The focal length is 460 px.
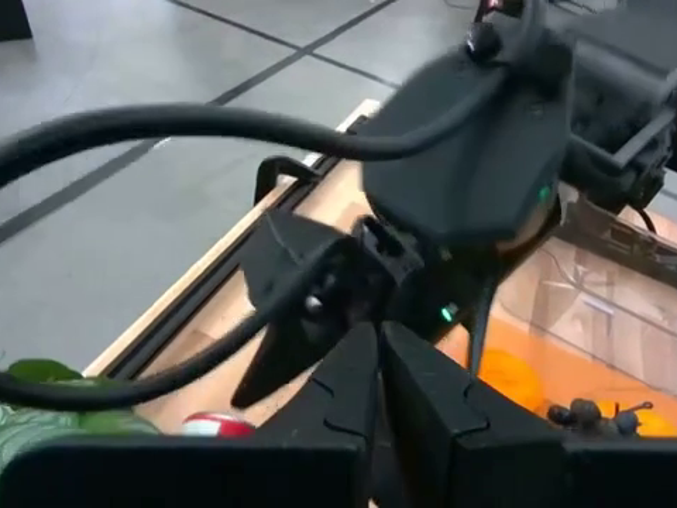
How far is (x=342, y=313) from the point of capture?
0.632 feet

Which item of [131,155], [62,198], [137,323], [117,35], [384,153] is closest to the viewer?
[384,153]

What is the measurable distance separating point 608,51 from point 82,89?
8.372ft

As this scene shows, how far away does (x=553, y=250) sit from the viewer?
0.62m

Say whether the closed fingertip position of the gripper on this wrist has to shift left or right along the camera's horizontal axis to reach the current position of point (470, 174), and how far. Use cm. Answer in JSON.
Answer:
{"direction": "right", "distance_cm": 3.3}

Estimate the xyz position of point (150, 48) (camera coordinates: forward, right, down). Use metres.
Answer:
(2.646, -1.093, -1.192)

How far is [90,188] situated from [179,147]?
17.21 inches

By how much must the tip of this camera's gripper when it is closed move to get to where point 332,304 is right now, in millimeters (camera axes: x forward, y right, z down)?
(79, -13, 1)

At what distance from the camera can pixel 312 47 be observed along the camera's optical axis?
3.09 meters

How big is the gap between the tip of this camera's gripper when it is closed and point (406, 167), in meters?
0.07

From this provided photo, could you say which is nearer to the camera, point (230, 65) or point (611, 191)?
point (611, 191)

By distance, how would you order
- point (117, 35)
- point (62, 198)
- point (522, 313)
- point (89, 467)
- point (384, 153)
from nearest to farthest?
point (89, 467) < point (384, 153) < point (522, 313) < point (62, 198) < point (117, 35)

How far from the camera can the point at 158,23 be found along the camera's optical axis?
2897 mm

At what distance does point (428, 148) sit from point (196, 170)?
75.77 inches

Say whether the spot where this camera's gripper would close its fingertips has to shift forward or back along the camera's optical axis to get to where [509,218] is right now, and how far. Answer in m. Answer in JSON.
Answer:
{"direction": "forward", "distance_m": 0.033}

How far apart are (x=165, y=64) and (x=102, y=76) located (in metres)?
0.36

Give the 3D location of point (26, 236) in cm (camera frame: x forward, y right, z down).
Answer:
(153.5, -105.8, -5.9)

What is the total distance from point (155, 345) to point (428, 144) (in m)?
0.34

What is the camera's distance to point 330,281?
183mm

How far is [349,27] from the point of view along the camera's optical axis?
3.46 metres

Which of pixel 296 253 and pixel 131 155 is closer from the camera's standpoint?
pixel 296 253

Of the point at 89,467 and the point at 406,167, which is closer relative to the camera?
the point at 89,467

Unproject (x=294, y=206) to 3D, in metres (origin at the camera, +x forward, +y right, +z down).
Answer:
(0.583, -0.056, -0.060)

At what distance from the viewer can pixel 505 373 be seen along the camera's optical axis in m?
0.40

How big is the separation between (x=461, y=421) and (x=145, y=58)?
9.669ft

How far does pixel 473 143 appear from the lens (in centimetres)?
15.0

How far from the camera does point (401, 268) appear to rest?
19.4 centimetres
